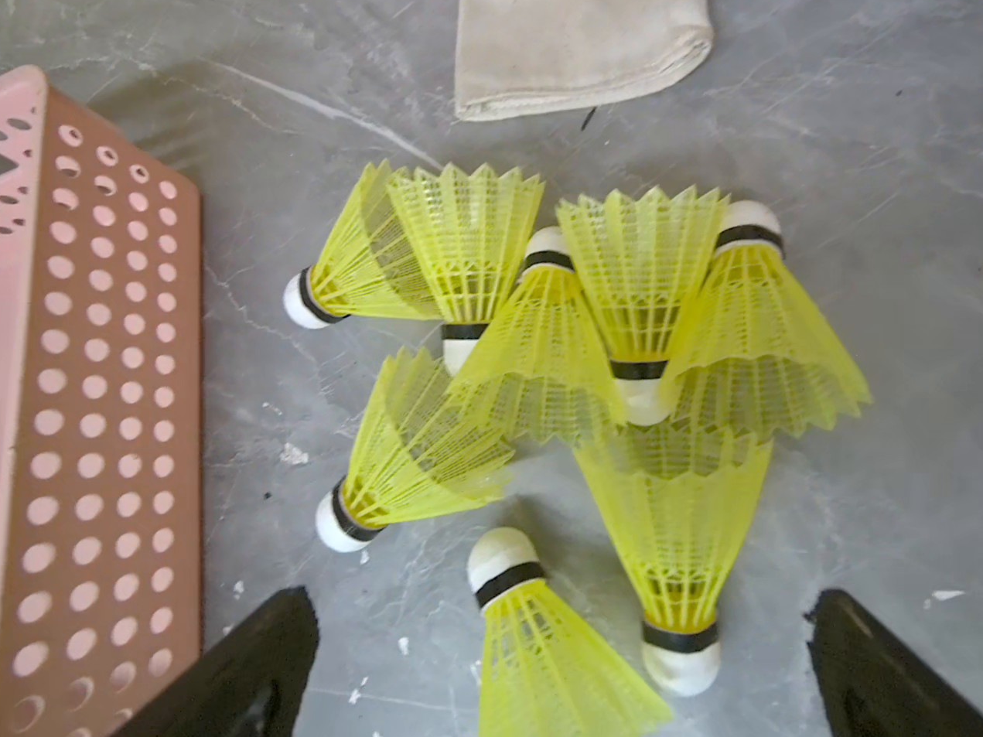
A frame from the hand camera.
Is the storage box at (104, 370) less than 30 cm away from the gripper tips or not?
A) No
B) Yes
B)
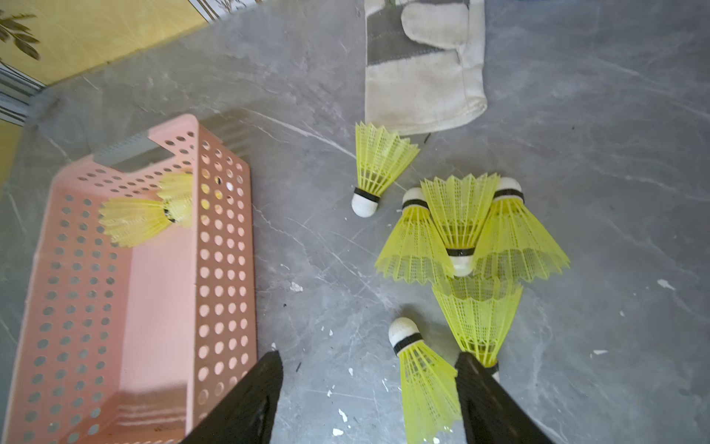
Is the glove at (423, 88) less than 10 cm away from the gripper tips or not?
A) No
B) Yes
A)
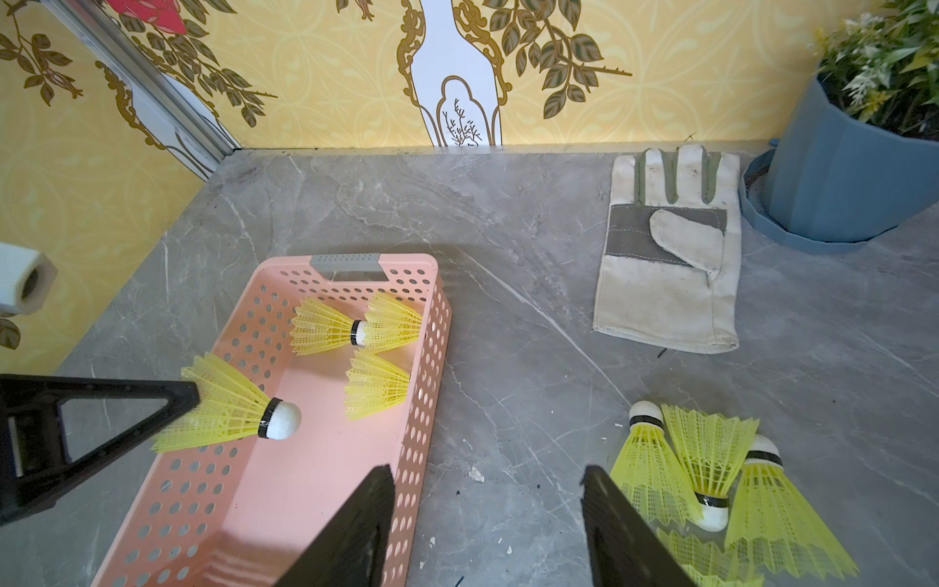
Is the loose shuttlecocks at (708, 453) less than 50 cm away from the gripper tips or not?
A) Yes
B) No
A)
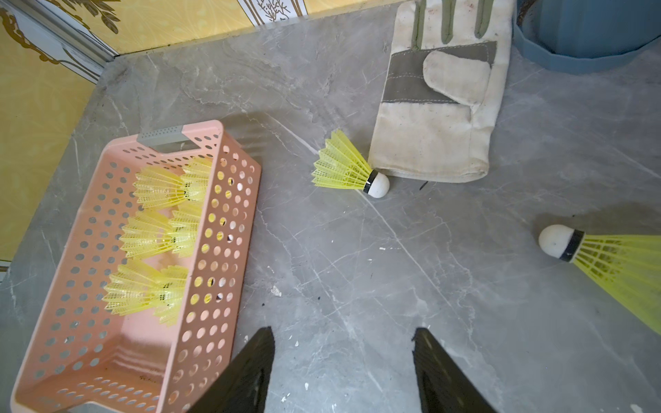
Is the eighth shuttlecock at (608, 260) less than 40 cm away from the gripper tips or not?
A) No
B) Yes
B)
